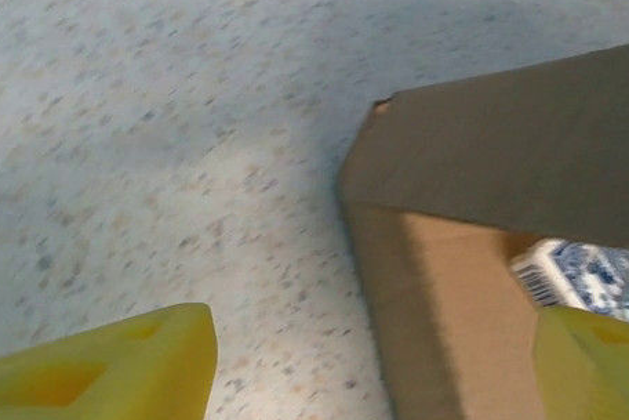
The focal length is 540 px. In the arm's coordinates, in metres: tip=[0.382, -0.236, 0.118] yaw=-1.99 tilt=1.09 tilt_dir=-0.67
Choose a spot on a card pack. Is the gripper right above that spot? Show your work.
Card pack: at (608, 282)
Spot straight below the gripper: (239, 395)
Error right in the picture: about 0.150 m
Error up in the picture: about 0.050 m
Picture right, in the arm's axes = (cos(yaw), sin(yaw)) = (cos(-1.99), sin(-1.99)) = (-0.407, -0.913)
Picture up, in the arm's axes = (-sin(yaw), cos(yaw)) = (0.913, -0.407)
Move = error right * picture right + error up * picture up = 0.150 * (-0.407, -0.913) + 0.050 * (0.913, -0.407) = (-0.015, -0.157) m
New position = tip + move = (0.382, -0.236) + (-0.015, -0.157) = (0.367, -0.393) m
Distance to move = sqrt((-0.015)^2 + (-0.157)^2) = 0.158 m
Lined up (within 0.02 m)? 0.158 >= 0.02, so no
